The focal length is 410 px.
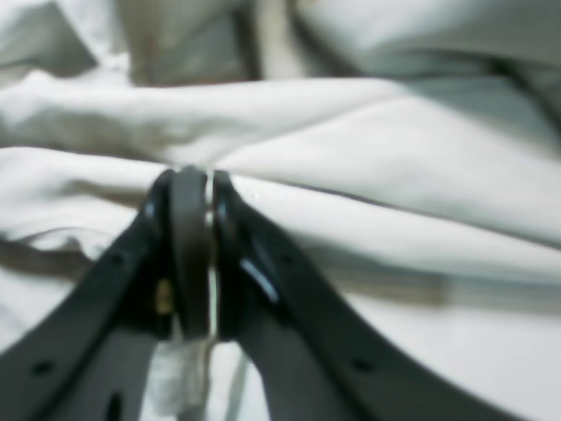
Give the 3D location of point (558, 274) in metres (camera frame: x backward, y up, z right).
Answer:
(-0.131, -0.019, 0.078)

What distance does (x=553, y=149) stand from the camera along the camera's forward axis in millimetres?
133

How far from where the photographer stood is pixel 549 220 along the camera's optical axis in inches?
5.22

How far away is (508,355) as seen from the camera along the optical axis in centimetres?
13.6

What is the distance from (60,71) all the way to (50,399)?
200mm

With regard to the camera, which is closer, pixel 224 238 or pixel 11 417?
pixel 11 417

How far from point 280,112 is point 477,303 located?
9.0 centimetres

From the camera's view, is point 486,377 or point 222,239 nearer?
point 222,239

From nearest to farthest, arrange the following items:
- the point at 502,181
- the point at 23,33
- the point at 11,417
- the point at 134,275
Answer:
the point at 11,417, the point at 134,275, the point at 502,181, the point at 23,33

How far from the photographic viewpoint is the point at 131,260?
7.8cm

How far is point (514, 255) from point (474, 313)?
0.021 m

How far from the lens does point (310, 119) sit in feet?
0.490

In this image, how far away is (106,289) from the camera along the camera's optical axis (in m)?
0.070

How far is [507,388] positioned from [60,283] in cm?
20.1

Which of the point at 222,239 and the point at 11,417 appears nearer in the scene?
the point at 11,417

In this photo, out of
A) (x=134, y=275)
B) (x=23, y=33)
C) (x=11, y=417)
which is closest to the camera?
(x=11, y=417)

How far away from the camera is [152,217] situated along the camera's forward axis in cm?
9.3

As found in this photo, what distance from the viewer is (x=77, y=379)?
0.051 meters

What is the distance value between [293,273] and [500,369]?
0.303ft

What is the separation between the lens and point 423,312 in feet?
0.476

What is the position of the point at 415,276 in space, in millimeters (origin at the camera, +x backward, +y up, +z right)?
(-146, -22, 44)

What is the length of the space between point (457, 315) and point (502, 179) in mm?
45

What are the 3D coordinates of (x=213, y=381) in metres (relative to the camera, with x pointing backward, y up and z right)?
(-0.164, -0.071, -0.028)
